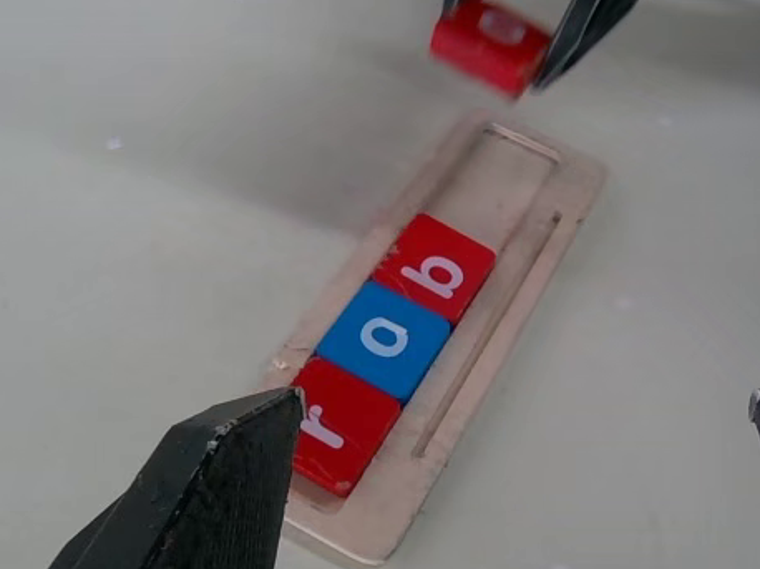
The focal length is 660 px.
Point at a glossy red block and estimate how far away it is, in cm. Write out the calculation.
Pixel: (349, 415)
Edges: (301, 475), (357, 379)
Size in pixels = sqrt((357 - 301)^2 + (475 - 379)^2) = 111 px
Real size ≈ 3.2 cm
Distance from the camera = focal length * real size / size in pixels = 660 * 3.2 / 111 = 19.0 cm
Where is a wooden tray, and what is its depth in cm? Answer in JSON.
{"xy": [500, 183], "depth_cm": 23.9}
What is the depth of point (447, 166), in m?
0.24
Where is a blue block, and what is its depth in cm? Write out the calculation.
Pixel: (387, 337)
Edges: (342, 313), (429, 364)
Size in pixels = sqrt((429 - 342)^2 + (364 - 313)^2) = 101 px
Real size ≈ 3.1 cm
Distance from the camera = focal length * real size / size in pixels = 660 * 3.1 / 101 = 20.3 cm
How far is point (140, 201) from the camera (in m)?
0.21
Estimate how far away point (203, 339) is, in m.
0.20
